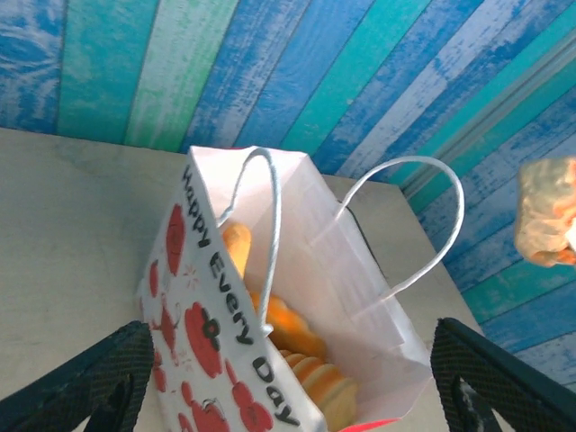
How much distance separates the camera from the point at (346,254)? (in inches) 12.2 in
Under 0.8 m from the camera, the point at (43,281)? yes
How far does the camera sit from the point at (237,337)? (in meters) 0.220 m
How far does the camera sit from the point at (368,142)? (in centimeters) 80.2 cm
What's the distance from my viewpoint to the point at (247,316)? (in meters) 0.208 m
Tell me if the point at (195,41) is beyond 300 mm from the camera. yes
